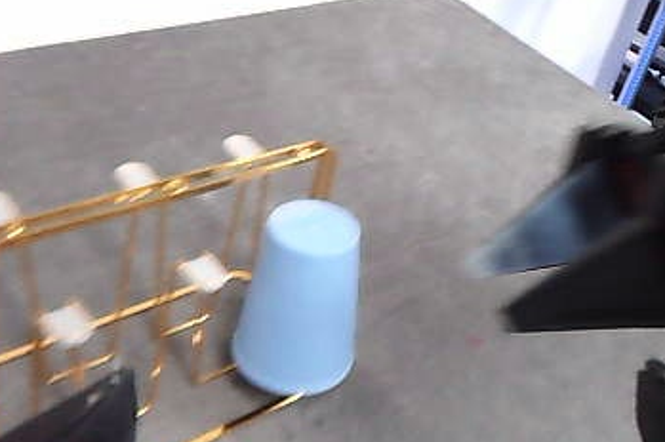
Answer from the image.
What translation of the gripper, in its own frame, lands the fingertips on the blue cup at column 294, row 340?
Left 2.3 in, down 7.7 in and forward 14.8 in.
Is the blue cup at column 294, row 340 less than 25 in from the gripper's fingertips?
Yep.
